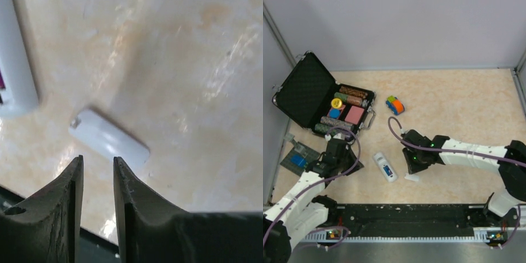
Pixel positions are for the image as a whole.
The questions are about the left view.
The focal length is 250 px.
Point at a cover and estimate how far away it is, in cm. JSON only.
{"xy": [109, 139], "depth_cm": 18.8}
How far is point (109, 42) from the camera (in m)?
0.15
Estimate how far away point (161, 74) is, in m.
0.16
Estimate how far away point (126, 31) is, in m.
0.15
